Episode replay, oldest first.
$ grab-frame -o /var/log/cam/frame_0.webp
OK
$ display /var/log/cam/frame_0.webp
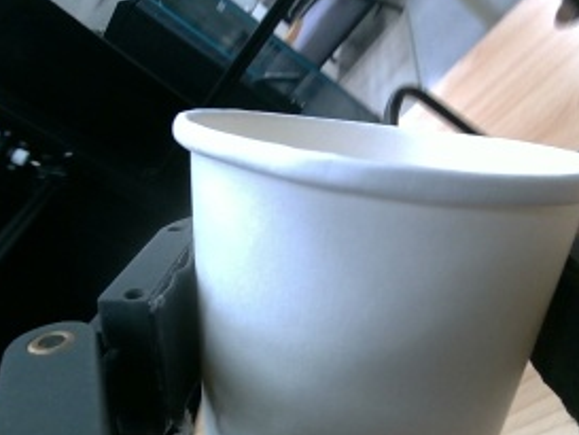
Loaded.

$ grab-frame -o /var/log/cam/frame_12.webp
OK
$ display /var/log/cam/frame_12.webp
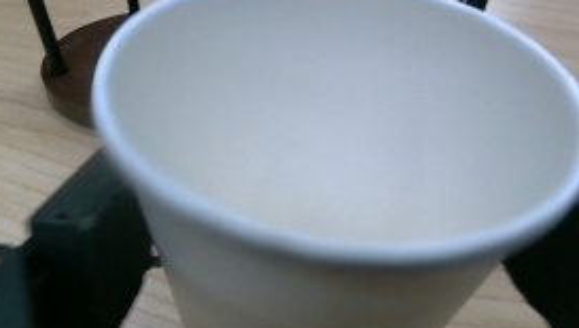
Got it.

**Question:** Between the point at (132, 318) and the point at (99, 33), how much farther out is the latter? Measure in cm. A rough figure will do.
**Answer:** Approximately 10 centimetres.

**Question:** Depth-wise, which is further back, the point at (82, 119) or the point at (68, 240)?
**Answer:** The point at (82, 119).

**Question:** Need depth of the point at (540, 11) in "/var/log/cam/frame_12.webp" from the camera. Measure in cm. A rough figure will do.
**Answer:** Approximately 33 centimetres.

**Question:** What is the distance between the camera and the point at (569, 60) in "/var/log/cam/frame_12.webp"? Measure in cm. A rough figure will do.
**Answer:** Approximately 27 centimetres.

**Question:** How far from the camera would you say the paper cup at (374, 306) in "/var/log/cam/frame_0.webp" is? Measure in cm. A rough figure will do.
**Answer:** Approximately 6 centimetres.

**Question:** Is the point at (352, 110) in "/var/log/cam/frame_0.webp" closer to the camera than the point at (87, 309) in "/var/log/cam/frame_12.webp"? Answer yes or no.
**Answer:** No.

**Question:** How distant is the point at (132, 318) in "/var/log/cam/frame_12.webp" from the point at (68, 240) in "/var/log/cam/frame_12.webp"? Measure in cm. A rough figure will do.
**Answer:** Approximately 8 centimetres.

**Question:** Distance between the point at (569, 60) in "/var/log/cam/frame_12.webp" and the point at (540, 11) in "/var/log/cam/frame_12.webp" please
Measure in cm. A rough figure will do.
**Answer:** Approximately 8 centimetres.

